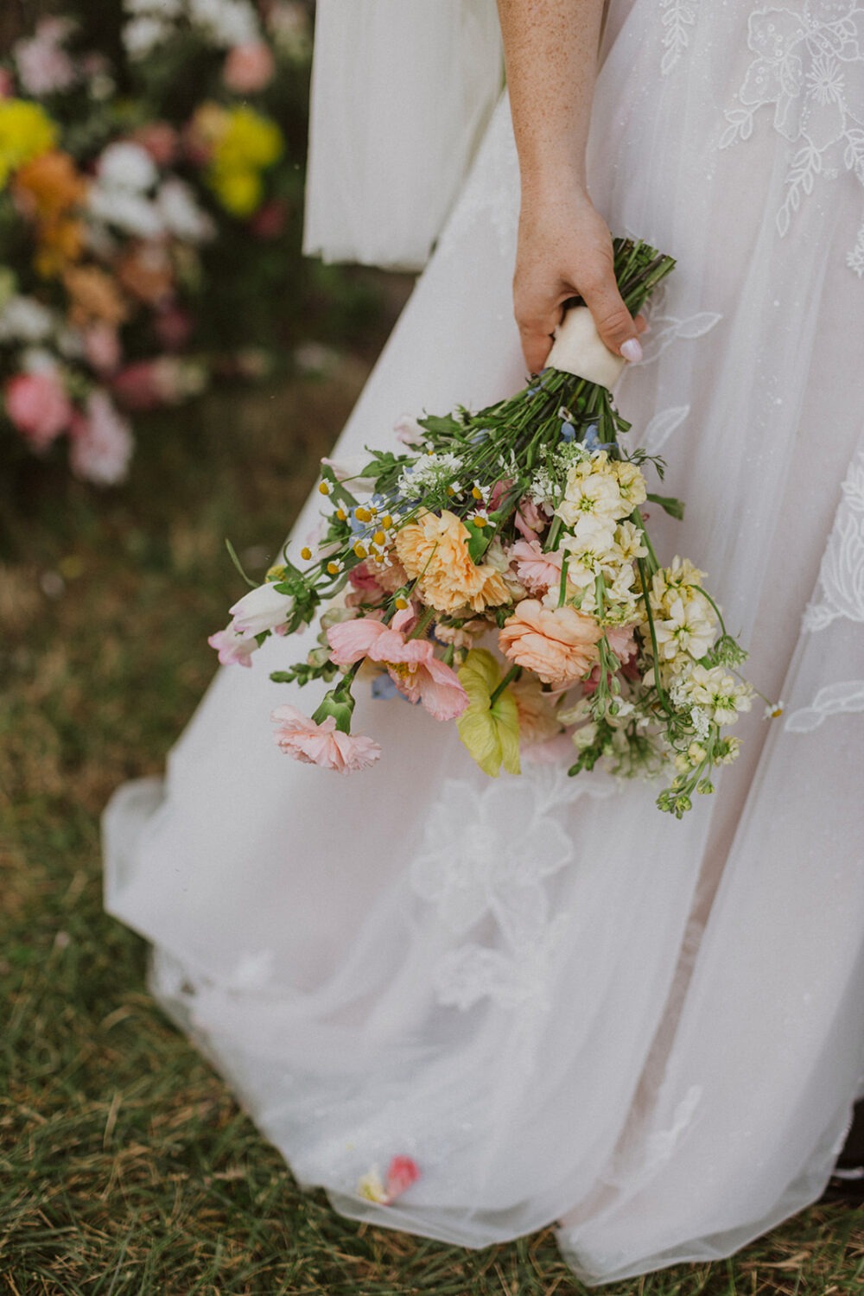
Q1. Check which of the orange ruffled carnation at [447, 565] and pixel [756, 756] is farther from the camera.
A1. pixel [756, 756]

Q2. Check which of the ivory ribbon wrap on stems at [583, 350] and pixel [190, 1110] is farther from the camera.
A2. pixel [190, 1110]

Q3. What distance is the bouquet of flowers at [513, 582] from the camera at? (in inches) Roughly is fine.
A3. 36 inches

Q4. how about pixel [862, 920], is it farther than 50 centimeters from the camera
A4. yes

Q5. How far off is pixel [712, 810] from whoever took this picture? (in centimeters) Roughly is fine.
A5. 107 centimeters

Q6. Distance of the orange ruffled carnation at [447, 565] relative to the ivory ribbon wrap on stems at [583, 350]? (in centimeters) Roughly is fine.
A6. 18 centimeters

